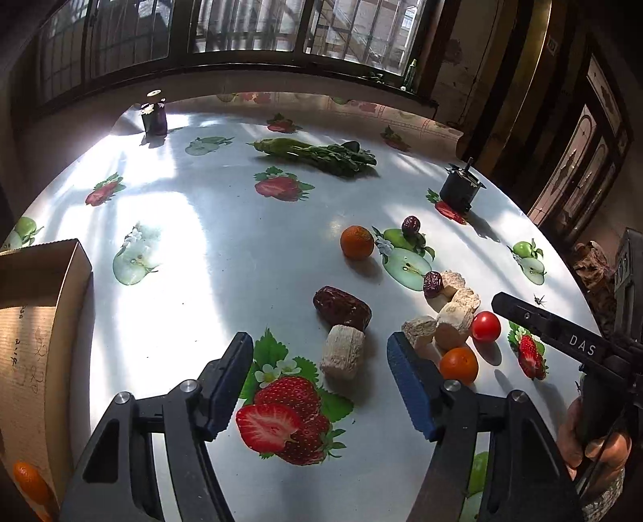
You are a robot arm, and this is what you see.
Is the small orange at pixel <356, 241> closer to the camera than the beige chunk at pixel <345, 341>? Answer closer if so, farther if not.
Farther.
To land on the small orange at pixel <356, 241>, should the beige chunk move up or down on screen?
Up.
Is the 1.3 cm opening of the gripper too small for the small orange at pixel <356, 241>?
Yes.
